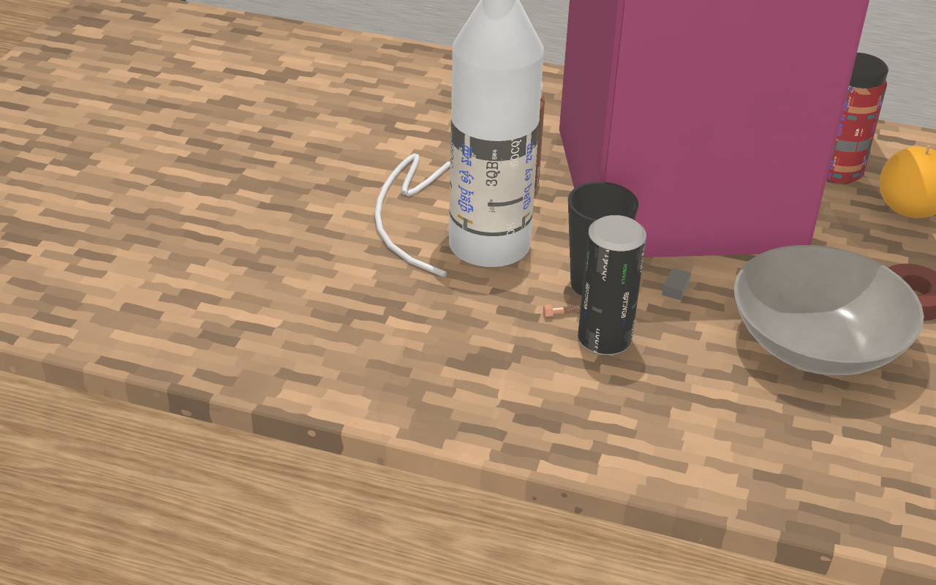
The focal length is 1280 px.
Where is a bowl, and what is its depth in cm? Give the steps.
Position in the image: (827, 308)
Endpoints: (738, 310), (922, 310)
Span in the image = 922 - 738 = 184 px
True span ≈ 17.2 cm
Depth = focal length × true span / span in the image = 1280 × 17.2 / 184 = 119.7 cm
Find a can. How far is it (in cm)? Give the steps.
Position in the image: (611, 284)
Endpoints: (602, 354), (619, 216)
Span in the image = √((619 - 602)² + (354 - 216)²) = 139 px
True span ≈ 13.8 cm
Depth = focal length × true span / span in the image = 1280 × 13.8 / 139 = 127.1 cm
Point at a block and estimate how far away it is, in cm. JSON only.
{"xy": [676, 284], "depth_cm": 130.9}
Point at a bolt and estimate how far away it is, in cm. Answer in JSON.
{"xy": [559, 310], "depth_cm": 127.8}
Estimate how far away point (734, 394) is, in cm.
120.2
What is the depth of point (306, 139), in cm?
153.0
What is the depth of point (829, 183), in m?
1.483
